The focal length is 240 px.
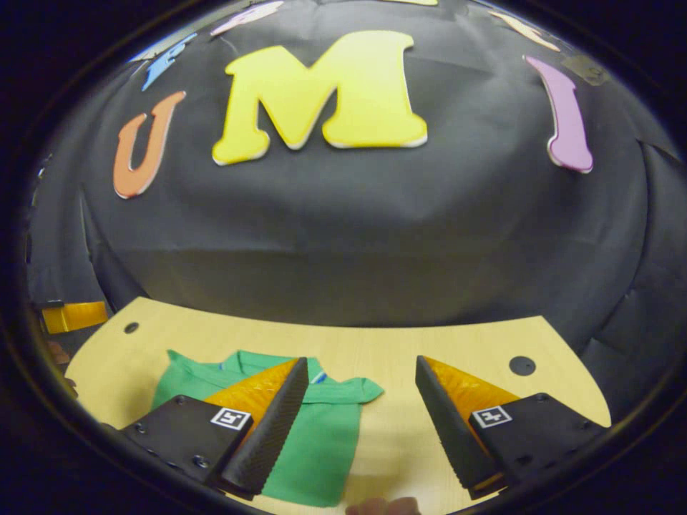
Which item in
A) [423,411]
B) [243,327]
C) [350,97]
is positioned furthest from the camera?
[243,327]

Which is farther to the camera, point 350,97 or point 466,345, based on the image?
point 466,345

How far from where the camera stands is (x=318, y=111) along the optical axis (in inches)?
11.11

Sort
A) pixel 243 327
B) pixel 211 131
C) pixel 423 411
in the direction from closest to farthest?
pixel 423 411 → pixel 211 131 → pixel 243 327

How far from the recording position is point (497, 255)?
33.0cm

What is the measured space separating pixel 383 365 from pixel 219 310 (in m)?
0.38

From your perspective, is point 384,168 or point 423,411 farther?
point 384,168

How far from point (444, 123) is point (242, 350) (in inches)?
21.00

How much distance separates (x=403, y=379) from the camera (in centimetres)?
28.7

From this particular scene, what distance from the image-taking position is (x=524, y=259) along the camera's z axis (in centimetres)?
32.3

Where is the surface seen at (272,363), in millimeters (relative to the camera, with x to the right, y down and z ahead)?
(-117, 193, 322)

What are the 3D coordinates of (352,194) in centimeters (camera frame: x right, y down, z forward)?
(1.2, -10.4, 32.2)

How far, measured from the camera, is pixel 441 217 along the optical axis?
0.32 meters

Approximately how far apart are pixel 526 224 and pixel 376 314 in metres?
0.33

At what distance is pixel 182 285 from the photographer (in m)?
0.44

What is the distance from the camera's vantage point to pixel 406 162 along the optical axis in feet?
0.97

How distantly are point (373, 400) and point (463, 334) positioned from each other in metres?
0.22

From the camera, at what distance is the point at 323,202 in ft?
1.09

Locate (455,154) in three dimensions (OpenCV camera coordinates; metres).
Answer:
(0.162, -0.174, 0.279)

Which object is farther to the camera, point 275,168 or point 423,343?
point 423,343

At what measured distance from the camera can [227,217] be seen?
1.175 feet

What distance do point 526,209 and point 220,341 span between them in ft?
2.04

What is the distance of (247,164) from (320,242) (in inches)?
7.56
